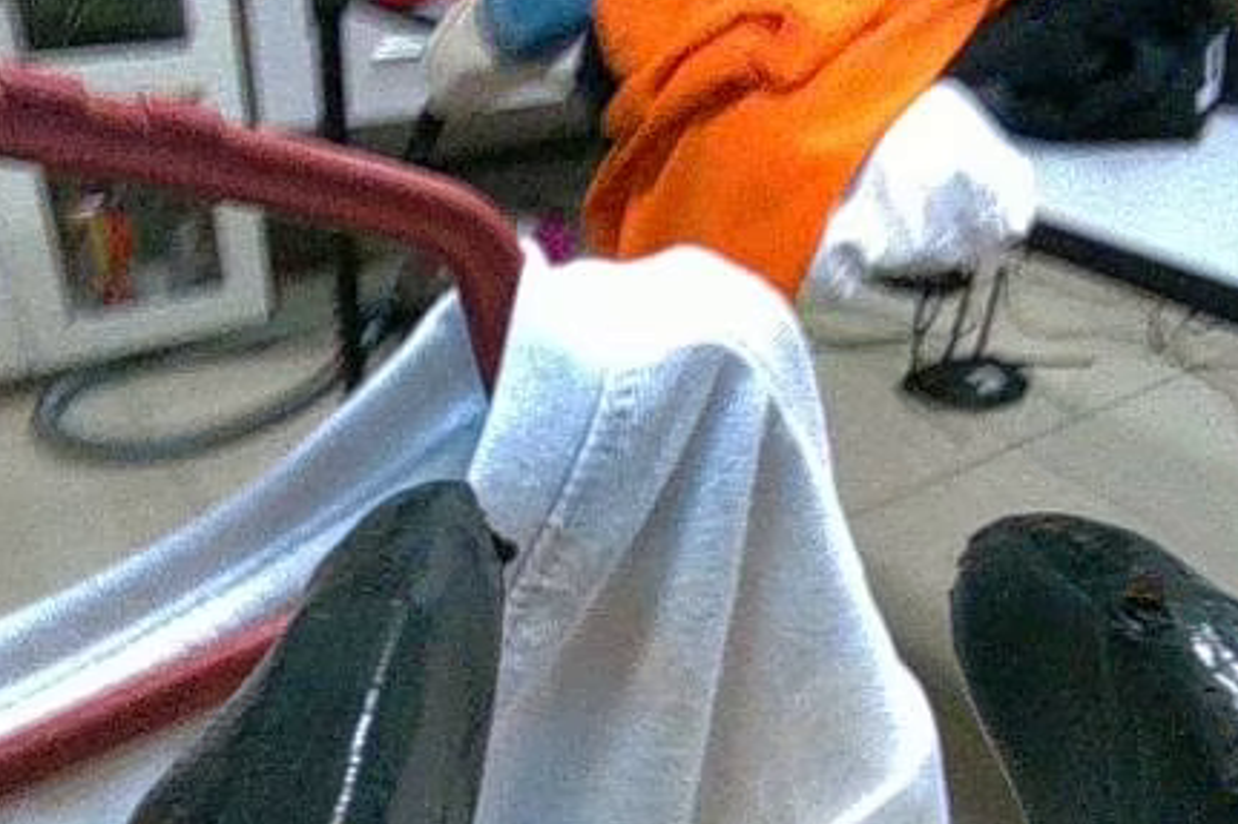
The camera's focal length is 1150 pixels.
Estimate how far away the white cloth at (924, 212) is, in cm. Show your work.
Actual span ~ 12.0 cm
Endpoints: (835, 302), (1002, 136)
Apparent span = sqrt((1002 - 835)**2 + (302 - 136)**2) = 235 px
Depth = focal length * actual span / apparent span = 1150 * 12.0 / 235 = 58.7 cm
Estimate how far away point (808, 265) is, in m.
0.620
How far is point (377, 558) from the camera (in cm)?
8.3
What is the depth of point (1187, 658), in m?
0.070
